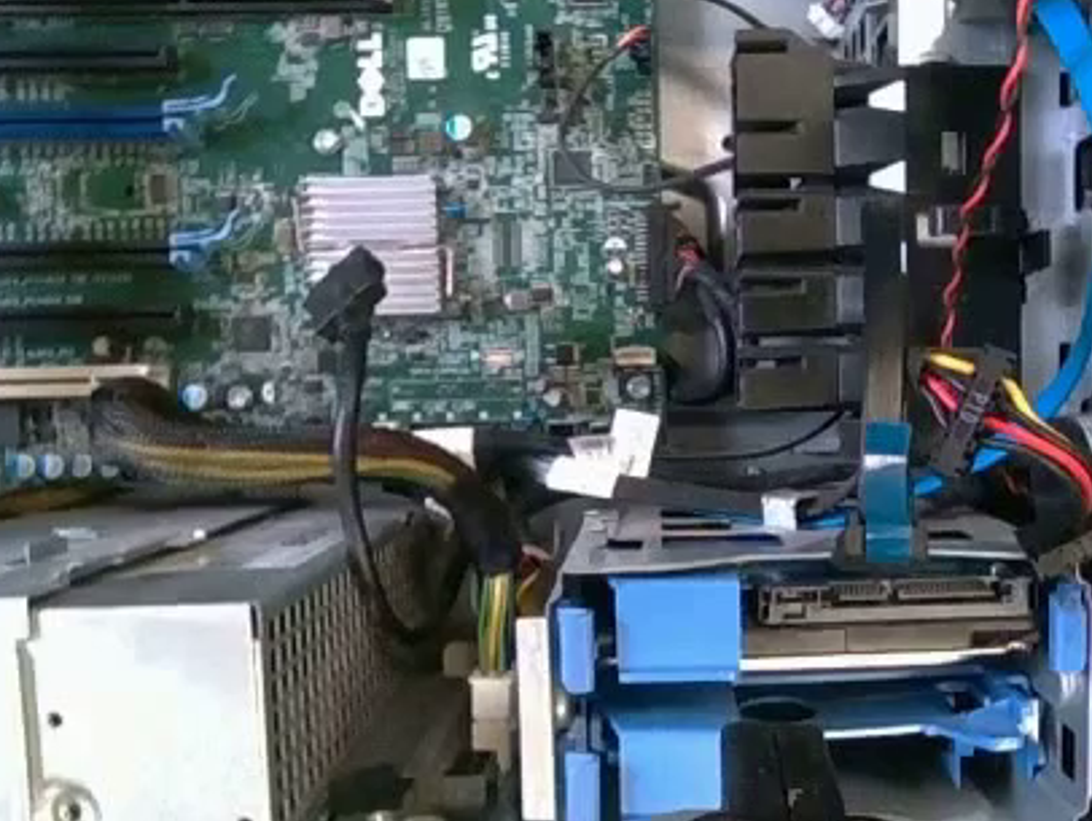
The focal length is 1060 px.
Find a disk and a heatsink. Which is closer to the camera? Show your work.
Disk: at (891, 601), depth ≈ 23.1 cm
Heatsink: at (364, 216), depth ≈ 34.0 cm
Comparison: 23.1 < 34.0
Closer to the camera: disk
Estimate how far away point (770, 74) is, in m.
0.276
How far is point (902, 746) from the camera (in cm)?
28.2
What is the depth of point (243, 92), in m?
0.345
